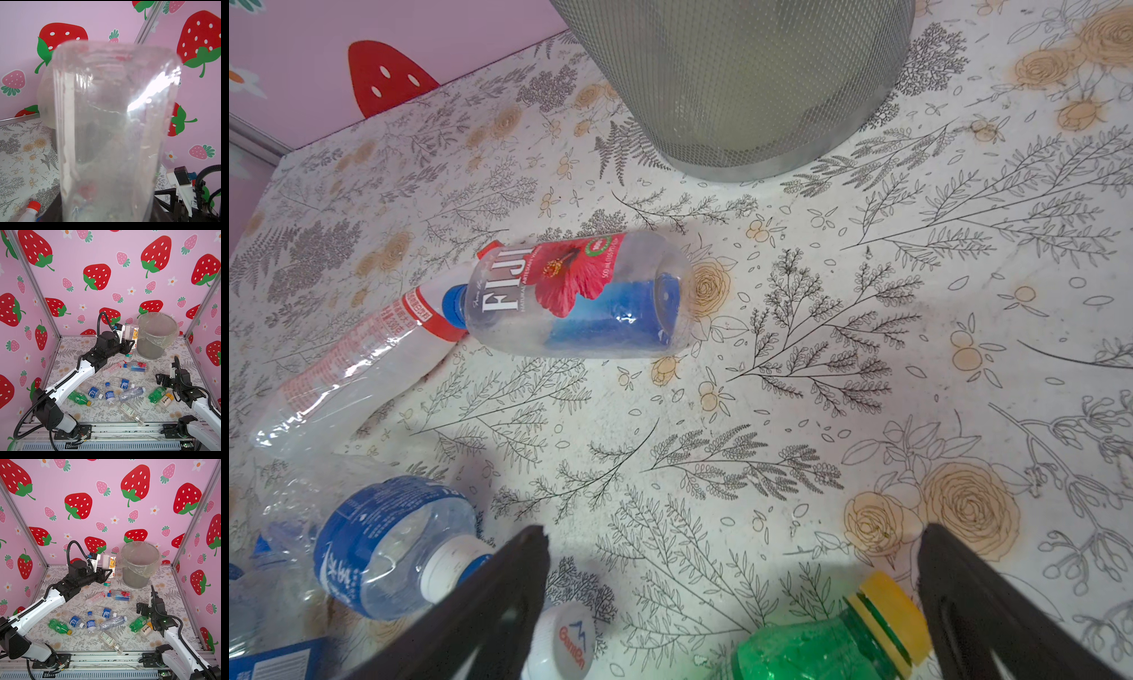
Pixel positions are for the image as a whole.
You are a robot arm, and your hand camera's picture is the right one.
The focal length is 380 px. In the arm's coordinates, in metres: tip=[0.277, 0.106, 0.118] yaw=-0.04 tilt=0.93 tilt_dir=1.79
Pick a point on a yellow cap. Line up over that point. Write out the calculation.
Yellow cap: pixel (896, 616)
Going straight down, the gripper lands at: (805, 535)
Gap right in the image: about 0.038 m
Gap up in the image: about -0.024 m
Image right, in the arm's axes = (cos(yaw), sin(yaw)) = (cos(-0.04), sin(-0.04)) = (0.999, -0.040)
Image up, in the arm's axes = (-sin(yaw), cos(yaw)) = (0.040, 0.999)
Move = gap right * image right + gap up * image up = 0.038 * (0.999, -0.040) + (-0.024) * (0.040, 0.999) = (0.037, -0.025) m
New position = tip + move = (0.277, 0.106) + (0.037, -0.025) = (0.314, 0.081) m
Length of the move = sqrt(0.037^2 + (-0.025)^2) = 0.045 m
Lined up to begin with (within 0.02 m)? 0.045 >= 0.02, so no
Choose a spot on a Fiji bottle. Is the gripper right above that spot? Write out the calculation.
Fiji bottle: pixel (580, 294)
Going straight down, the gripper lands at: (805, 535)
Gap right in the image: about -0.100 m
Gap up in the image: about 0.106 m
Image right, in the arm's axes = (cos(yaw), sin(yaw)) = (cos(-0.04), sin(-0.04)) = (0.999, -0.040)
Image up, in the arm's axes = (-sin(yaw), cos(yaw)) = (0.040, 0.999)
Move = gap right * image right + gap up * image up = -0.100 * (0.999, -0.040) + 0.106 * (0.040, 0.999) = (-0.096, 0.110) m
New position = tip + move = (0.277, 0.106) + (-0.096, 0.110) = (0.181, 0.216) m
Length of the move = sqrt((-0.096)^2 + 0.110^2) = 0.146 m
Lined up (within 0.02 m)? 0.146 >= 0.02, so no
